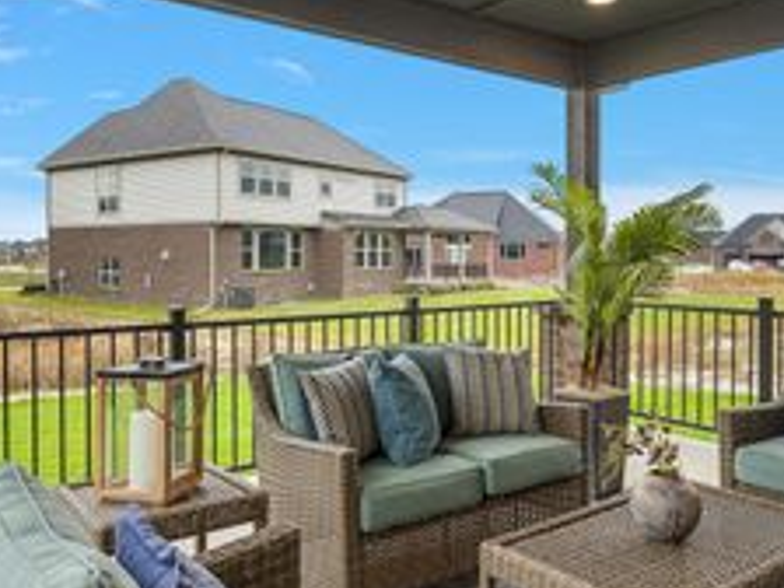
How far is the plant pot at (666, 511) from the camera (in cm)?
234.8
